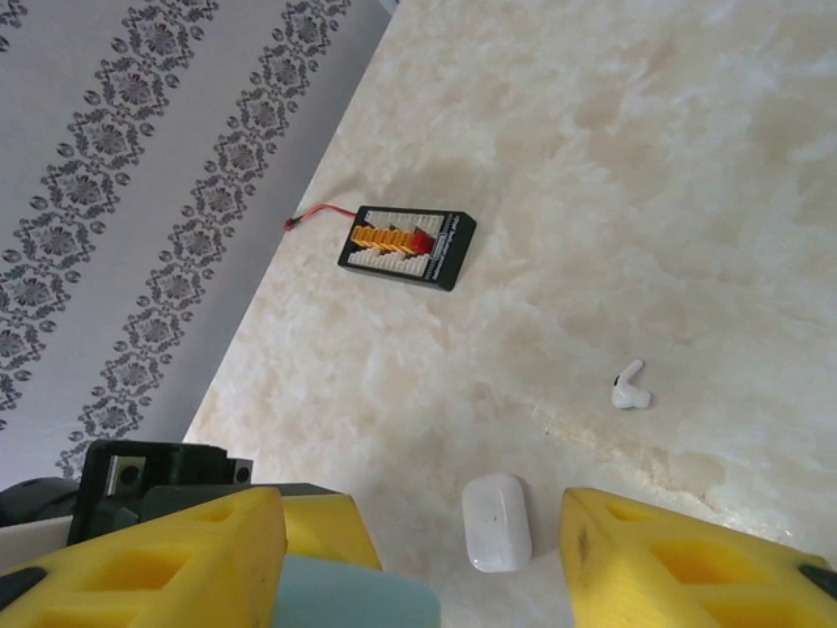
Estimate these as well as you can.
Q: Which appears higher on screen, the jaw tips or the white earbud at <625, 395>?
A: the white earbud at <625, 395>
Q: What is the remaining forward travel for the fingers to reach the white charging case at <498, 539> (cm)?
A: roughly 16.1 cm
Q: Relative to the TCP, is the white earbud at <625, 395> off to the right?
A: yes
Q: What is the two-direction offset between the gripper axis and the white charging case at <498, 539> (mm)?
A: right: 50 mm, down: 192 mm
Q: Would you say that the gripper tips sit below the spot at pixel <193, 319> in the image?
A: yes
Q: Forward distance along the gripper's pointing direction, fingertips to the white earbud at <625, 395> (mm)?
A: roughly 190 mm
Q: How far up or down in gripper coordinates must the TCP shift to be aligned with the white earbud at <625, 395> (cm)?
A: down: 10.4 cm
